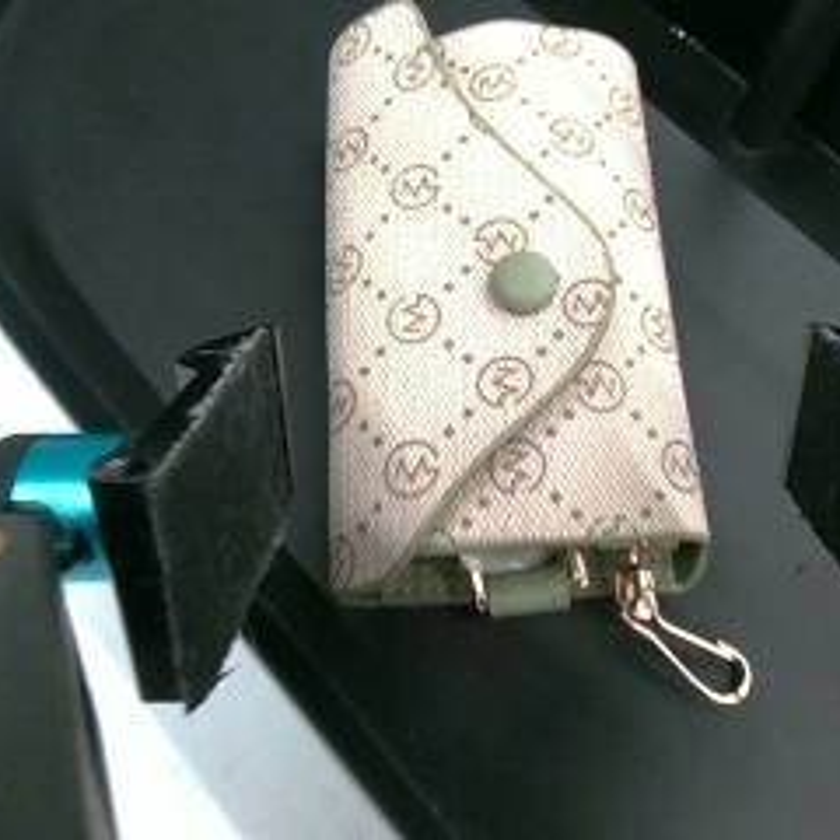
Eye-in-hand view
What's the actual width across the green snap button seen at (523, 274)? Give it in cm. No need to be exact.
1 centimeter wide.
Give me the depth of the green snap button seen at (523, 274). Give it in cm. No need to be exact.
Roughly 12 centimeters from the viewpoint.
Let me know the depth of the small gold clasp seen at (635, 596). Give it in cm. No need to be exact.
Estimated at 12 centimeters.
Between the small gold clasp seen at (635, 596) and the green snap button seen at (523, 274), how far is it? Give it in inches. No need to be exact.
Approximately 2 inches.
